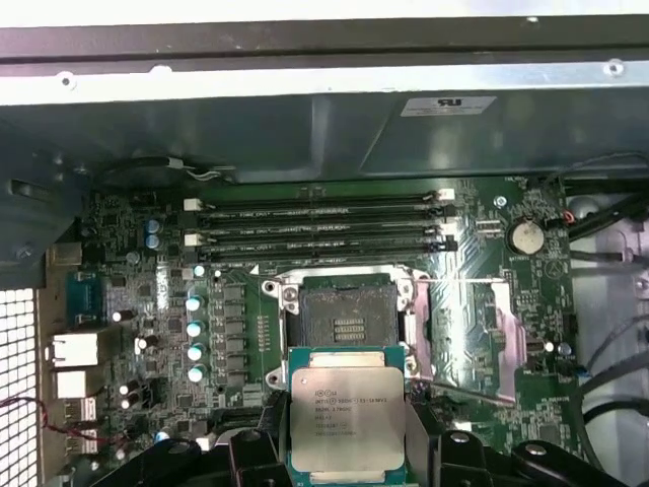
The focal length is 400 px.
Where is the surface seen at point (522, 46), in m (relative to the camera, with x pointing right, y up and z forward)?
(0.051, 0.052, 0.101)

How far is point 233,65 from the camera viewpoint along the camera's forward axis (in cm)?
9.9

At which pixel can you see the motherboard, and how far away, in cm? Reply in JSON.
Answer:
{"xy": [143, 305], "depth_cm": 24.2}

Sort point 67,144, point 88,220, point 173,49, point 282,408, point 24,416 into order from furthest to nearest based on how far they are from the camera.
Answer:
1. point 88,220
2. point 24,416
3. point 67,144
4. point 282,408
5. point 173,49

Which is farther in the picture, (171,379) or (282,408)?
(171,379)

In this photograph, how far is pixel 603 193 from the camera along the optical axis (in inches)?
10.73

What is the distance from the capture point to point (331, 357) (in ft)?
0.508

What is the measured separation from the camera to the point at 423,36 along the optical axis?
3.91 inches

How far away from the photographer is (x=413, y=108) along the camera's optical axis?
0.462 feet

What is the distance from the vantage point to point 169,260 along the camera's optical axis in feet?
0.801

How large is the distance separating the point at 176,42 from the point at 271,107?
0.044 metres

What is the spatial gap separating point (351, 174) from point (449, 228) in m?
0.066

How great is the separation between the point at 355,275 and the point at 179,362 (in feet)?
0.388

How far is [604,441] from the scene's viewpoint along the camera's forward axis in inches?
10.33

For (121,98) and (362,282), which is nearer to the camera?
(121,98)

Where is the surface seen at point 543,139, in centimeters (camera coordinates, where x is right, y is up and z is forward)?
(10.2, 5.1, 18.5)

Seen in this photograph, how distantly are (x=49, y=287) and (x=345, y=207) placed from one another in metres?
0.170

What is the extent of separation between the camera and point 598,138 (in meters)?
0.187
